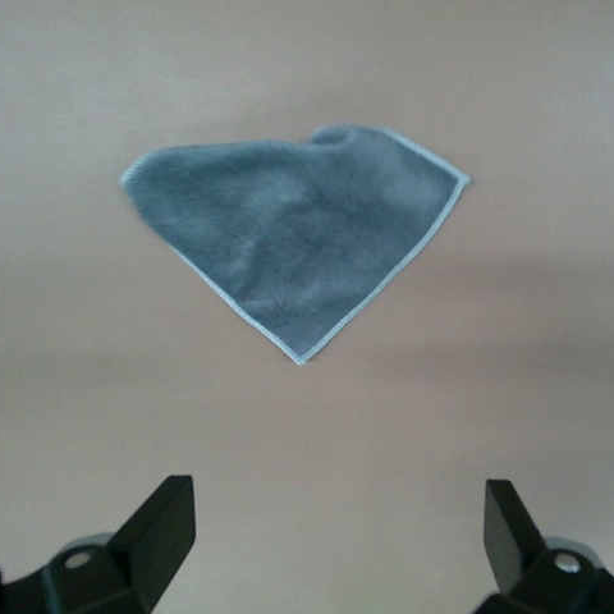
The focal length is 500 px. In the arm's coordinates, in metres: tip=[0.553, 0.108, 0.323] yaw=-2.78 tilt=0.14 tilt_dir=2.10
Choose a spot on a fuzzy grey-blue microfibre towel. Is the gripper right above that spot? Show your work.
Fuzzy grey-blue microfibre towel: at (294, 230)
Going straight down, the gripper lands at: (353, 288)
Error right in the picture: about -0.053 m
Error up in the picture: about 0.056 m
Picture right, in the arm's axes = (cos(yaw), sin(yaw)) = (cos(-2.78), sin(-2.78)) = (-0.935, -0.354)
Picture up, in the arm's axes = (-sin(yaw), cos(yaw)) = (0.354, -0.935)
Move = error right * picture right + error up * picture up = -0.053 * (-0.935, -0.354) + 0.056 * (0.354, -0.935) = (0.069, -0.034) m
Target = tip + move = (0.553, 0.108) + (0.069, -0.034) = (0.622, 0.074) m
Length of the move = sqrt(0.069^2 + (-0.034)^2) = 0.077 m
Lined up (within 0.02 m)? 0.077 >= 0.02, so no
